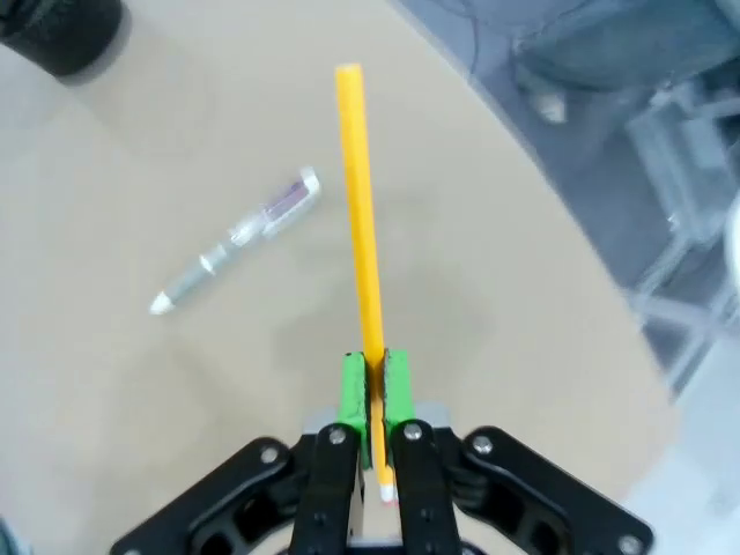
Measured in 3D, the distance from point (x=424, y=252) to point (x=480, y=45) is 1161 mm.
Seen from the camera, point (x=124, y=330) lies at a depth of 266 mm.
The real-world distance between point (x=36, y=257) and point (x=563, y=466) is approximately 474 mm.
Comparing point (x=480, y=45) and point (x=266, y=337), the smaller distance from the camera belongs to point (x=266, y=337).
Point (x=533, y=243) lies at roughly 298 mm from the camera.
